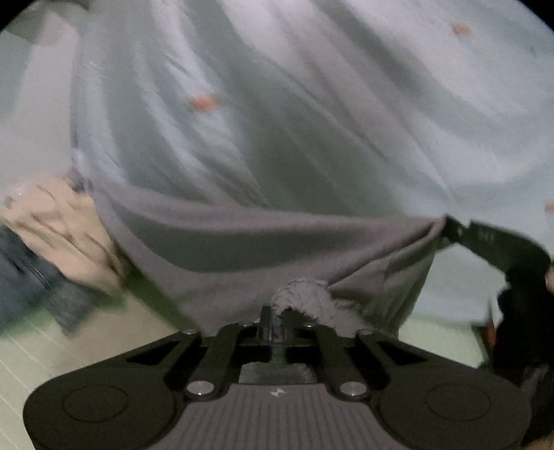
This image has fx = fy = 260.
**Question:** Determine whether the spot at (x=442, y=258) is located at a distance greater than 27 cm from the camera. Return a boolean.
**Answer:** True

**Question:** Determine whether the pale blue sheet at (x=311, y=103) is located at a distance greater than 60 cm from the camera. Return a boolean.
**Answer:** False

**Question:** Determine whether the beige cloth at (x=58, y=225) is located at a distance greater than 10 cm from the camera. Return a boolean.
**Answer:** True

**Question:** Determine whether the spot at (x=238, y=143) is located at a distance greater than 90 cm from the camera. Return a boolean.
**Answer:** False

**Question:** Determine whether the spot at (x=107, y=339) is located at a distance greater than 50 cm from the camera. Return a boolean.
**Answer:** False

